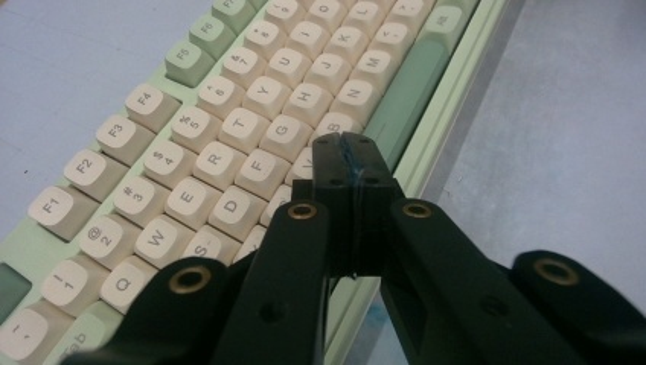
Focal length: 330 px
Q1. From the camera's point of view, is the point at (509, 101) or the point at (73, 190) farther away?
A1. the point at (509, 101)

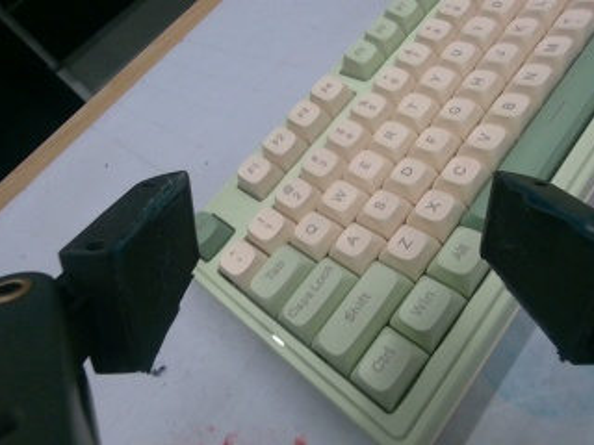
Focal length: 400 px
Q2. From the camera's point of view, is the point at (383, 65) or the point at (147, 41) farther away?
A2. the point at (147, 41)

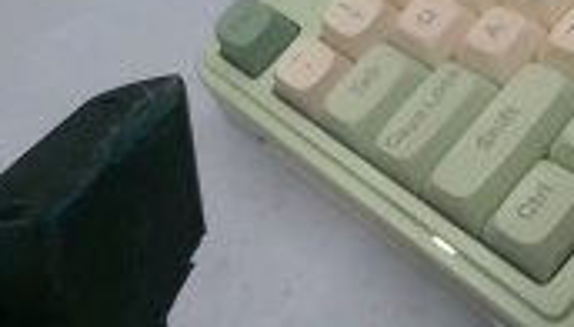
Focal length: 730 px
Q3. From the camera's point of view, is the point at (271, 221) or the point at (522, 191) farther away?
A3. the point at (271, 221)

